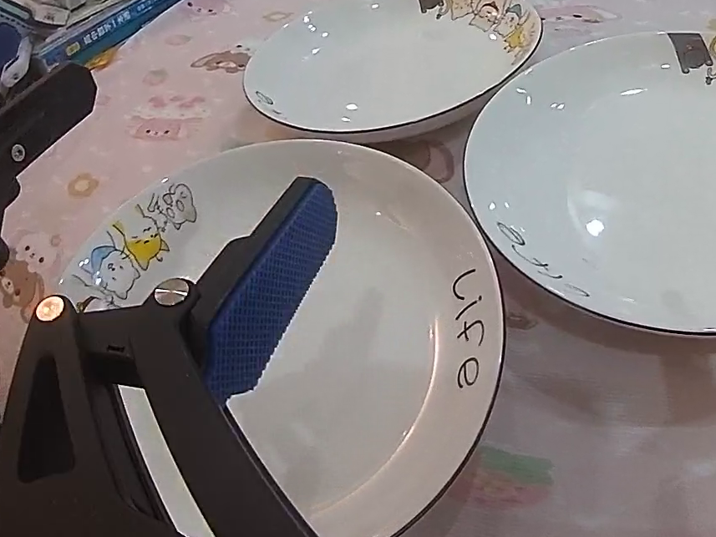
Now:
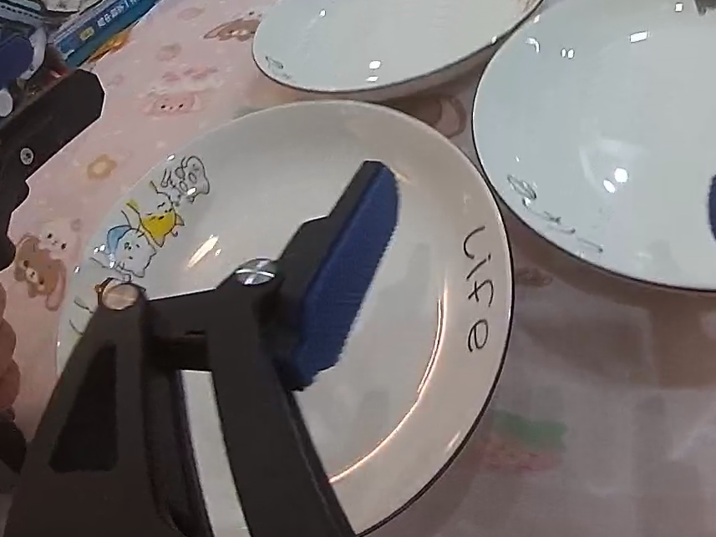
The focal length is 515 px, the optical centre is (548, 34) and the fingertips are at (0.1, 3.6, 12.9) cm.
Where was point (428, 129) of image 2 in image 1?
[419, 172]
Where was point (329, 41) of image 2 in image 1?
[320, 80]
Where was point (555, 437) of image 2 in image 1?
[542, 472]
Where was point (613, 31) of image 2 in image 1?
[602, 86]
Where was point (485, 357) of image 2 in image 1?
[475, 393]
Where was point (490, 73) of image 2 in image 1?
[480, 122]
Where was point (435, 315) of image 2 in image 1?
[427, 352]
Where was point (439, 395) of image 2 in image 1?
[430, 429]
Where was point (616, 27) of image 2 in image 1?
[605, 82]
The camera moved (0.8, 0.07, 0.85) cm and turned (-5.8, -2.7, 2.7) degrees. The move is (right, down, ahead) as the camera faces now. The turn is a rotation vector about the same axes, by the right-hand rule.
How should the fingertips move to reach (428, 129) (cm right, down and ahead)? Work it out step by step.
Same point in image 1: (419, 172)
Lens distortion: small
With the camera's turn undone = (419, 172) rotated by (5.8, 2.7, -2.7) degrees = (452, 121)
Shift in x = 452 - 428 = 24 px
Pixels from centre = 452 - 548 = -96 px
Depth = (focal length · move right - pixels from centre · move ahead) / shift = (515 · 0.8 - (-96) · 0.85) / 24 = (412 - (-81.6)) / 24 = 493.6 / 24 = 20.6 cm
Right of the camera ≈ -5.0 cm
Down from the camera ≈ 3.9 cm
From the fingertips = (right, down, depth) - fingertips = (-5.0, 3.9, 20.6) - (0.1, 3.6, 12.9) = (-5.1, 0.3, 7.7) cm
Would closing now pinch that exact spot? no
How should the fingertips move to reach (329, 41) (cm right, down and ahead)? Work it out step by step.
Same point in image 1: (320, 80)
Lens distortion: too large to triangulate
Estimated depth ≈ 34.4 cm
Right of the camera ≈ -15.6 cm
Down from the camera ≈ 0.5 cm
From the fingertips = (right, down, depth) - fingertips = (-15.6, 0.5, 34.4) - (0.1, 3.6, 12.9) = (-15.7, -3.1, 21.5) cm
Would closing now pinch that exact spot? no
